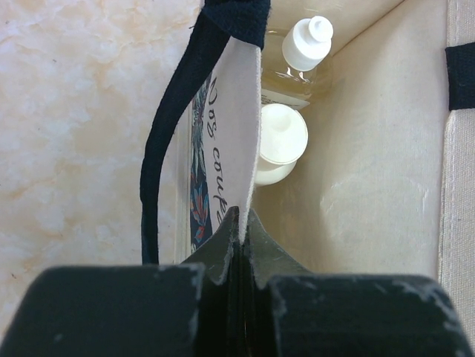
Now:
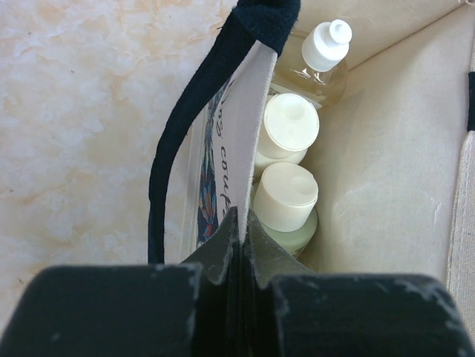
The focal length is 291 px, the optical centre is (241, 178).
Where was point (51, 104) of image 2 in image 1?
[34, 95]
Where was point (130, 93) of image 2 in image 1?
[115, 80]
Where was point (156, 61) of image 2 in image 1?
[141, 46]
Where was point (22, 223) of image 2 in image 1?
[12, 217]
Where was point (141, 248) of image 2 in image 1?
[135, 238]
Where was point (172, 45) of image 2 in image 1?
[156, 30]
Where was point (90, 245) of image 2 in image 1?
[83, 236]
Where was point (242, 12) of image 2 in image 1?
moved
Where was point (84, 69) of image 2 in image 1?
[66, 58]
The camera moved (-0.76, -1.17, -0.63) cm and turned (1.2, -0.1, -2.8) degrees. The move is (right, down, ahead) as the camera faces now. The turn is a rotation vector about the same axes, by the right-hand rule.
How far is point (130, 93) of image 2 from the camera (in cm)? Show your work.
Match in image 1: (115, 80)
Lens distortion: small
Corrected for the turn = (115, 80) rotated by (-1.2, 0.1, 2.8) degrees = (121, 81)
Shift in y = 81 - 93 = -12 px
Pixels from centre = 81 - 178 = -97 px
Depth = (focal length × move down - pixels from centre × move ahead) / shift = (291 × (-1.17) - (-97) × (-0.63)) / (-12) = (-340.47 - 61.11) / (-12) = -401.58 / (-12) = 33.5 cm
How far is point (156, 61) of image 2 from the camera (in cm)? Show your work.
Match in image 1: (141, 46)
Lens distortion: small
Corrected for the turn = (141, 46) rotated by (-1.2, 0.1, 2.8) degrees = (149, 49)
Shift in y = 49 - 61 = -12 px
Pixels from centre = 49 - 178 = -129 px
Depth = (focal length × move down - pixels from centre × move ahead) / shift = (291 × (-1.17) - (-129) × (-0.63)) / (-12) = (-340.47 - 81.27) / (-12) = -421.74 / (-12) = 35.1 cm
